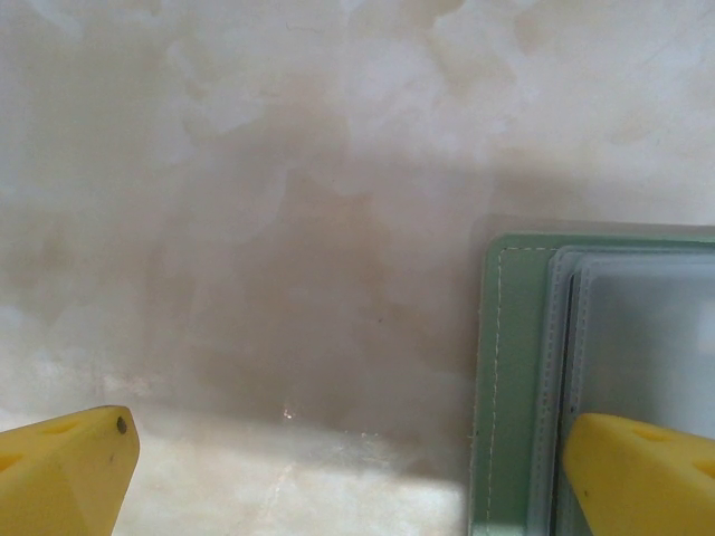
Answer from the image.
1. How distant is the spot at pixel column 36, row 401 from the spot at pixel column 358, row 362, in centimeters? Digits only.
9.0
2. Please tell me whether the spot at pixel column 526, row 170 or the spot at pixel column 207, row 505 is farther from the camera.
spot at pixel column 207, row 505
3. How far back from the lens is the spot at pixel column 358, row 362, in centimeters? Digits only.
10.7
